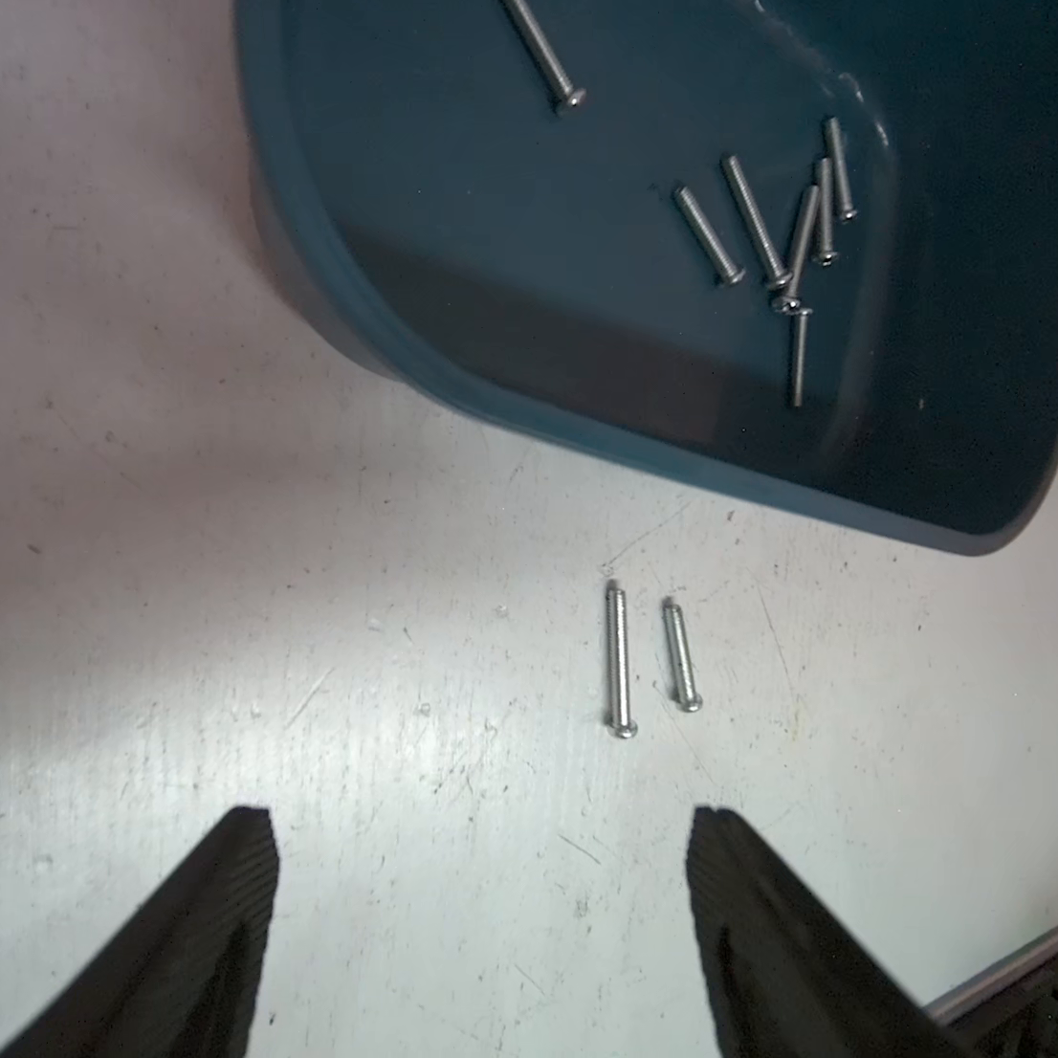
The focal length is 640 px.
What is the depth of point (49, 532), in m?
0.129
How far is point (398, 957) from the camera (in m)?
0.174
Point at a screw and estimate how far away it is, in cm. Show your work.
Position in the image: (733, 271)
Edges: (674, 191), (736, 282)
Size in the image = sqrt((736 - 674)^2 + (282 - 191)^2) = 110 px
Actual size ≈ 3.3 cm
Distance = focal length * actual size / size in the image = 640 * 3.3 / 110 = 19.2 cm
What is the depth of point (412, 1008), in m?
0.177
